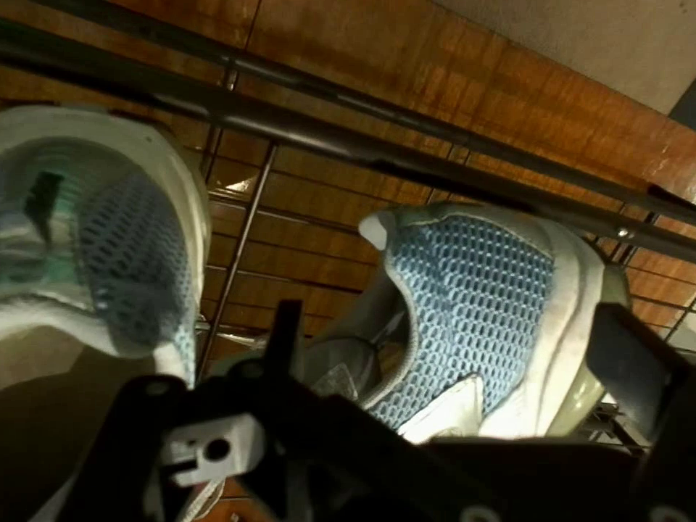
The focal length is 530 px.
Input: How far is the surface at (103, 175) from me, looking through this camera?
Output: That's 14 cm.
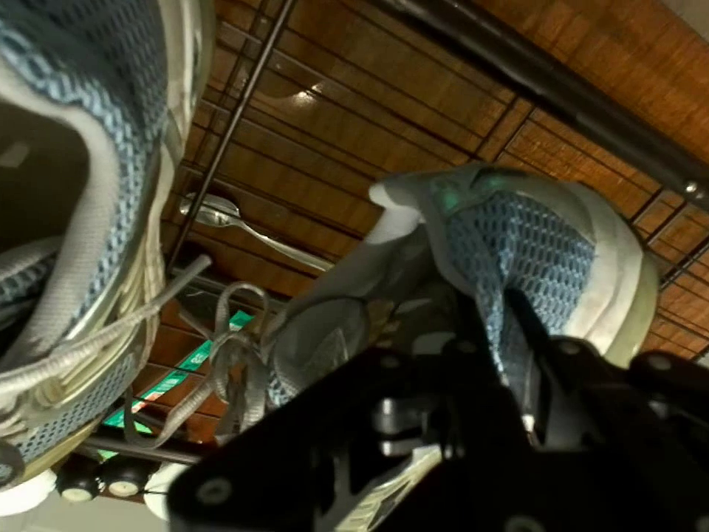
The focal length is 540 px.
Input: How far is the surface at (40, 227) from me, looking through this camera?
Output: That's 19 cm.
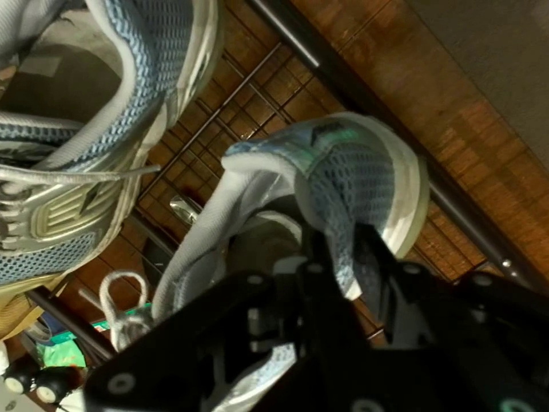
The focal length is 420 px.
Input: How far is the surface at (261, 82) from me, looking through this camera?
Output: That's 56 cm.
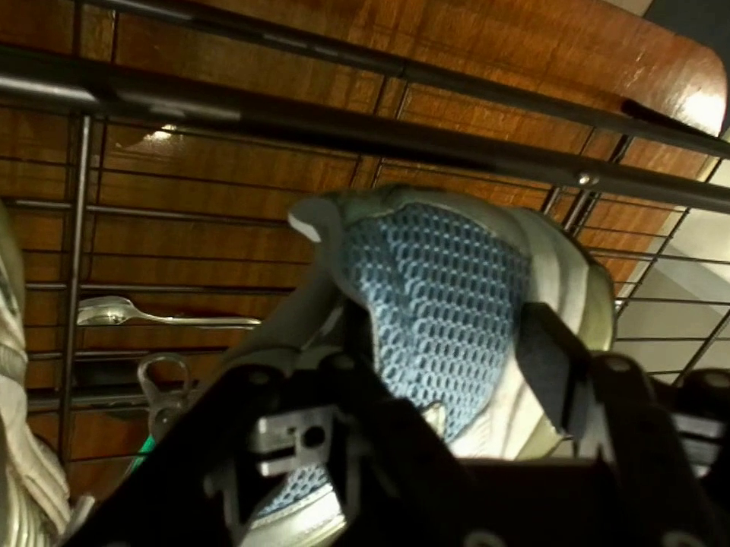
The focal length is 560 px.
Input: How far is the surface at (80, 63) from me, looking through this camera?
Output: That's 14 cm.
